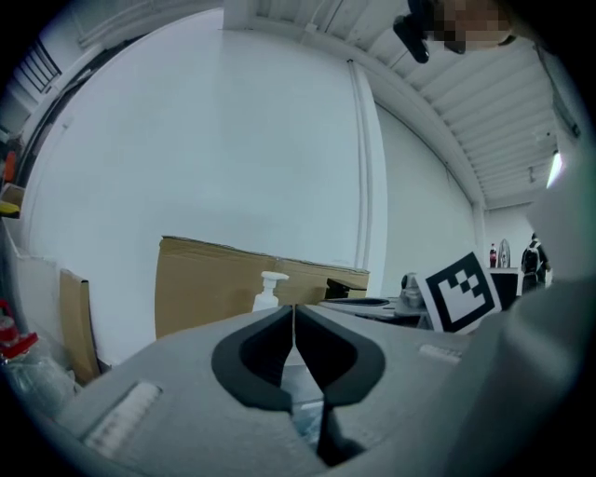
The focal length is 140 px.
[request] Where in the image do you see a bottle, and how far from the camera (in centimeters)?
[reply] 269,291, 25.5 centimeters
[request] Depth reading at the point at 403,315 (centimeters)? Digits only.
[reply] 9.1
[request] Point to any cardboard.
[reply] 205,279
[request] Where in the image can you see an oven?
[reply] Not in view
